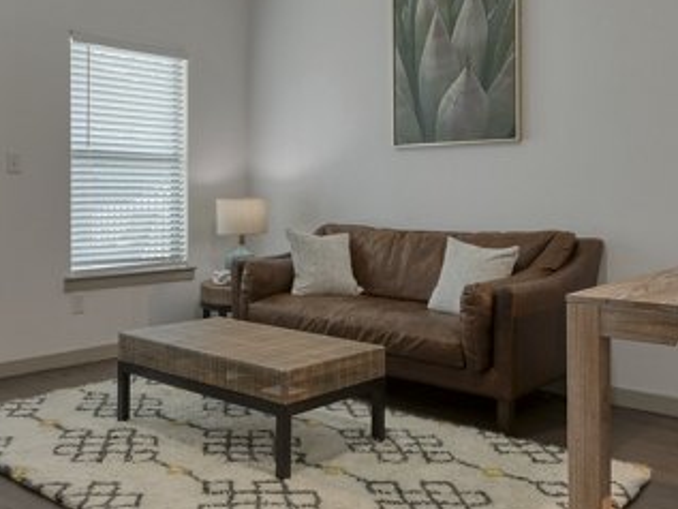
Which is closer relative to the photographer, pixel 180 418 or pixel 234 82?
pixel 180 418

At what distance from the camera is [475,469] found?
289cm

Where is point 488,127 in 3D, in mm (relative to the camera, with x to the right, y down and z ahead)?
(852, -733, 4284)

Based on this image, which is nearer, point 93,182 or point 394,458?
point 394,458

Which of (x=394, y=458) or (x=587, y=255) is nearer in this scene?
(x=394, y=458)

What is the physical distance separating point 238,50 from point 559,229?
2.83 m

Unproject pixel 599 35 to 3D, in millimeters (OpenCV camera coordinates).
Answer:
(1339, -1133, 3851)

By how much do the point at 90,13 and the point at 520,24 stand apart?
8.62 ft

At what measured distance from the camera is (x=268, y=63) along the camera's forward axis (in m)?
5.47

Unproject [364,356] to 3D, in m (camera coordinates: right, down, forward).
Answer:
(0.10, 0.40, 3.03)

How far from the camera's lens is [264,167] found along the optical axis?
5.56 m

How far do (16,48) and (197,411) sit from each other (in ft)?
7.88

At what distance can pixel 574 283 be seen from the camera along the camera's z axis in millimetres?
3711

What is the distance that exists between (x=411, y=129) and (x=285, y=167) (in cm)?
116

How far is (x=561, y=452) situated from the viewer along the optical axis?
310 cm

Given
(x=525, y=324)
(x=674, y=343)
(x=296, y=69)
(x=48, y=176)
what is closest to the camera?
(x=674, y=343)

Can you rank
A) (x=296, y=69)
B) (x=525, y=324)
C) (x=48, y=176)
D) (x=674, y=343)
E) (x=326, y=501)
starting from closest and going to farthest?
(x=674, y=343)
(x=326, y=501)
(x=525, y=324)
(x=48, y=176)
(x=296, y=69)

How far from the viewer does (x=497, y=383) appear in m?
3.36

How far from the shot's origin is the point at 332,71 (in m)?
5.07

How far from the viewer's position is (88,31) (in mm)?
4555

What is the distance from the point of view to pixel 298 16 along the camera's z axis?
526 cm

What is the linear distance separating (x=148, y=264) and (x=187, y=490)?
265 cm

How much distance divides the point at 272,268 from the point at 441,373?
133cm
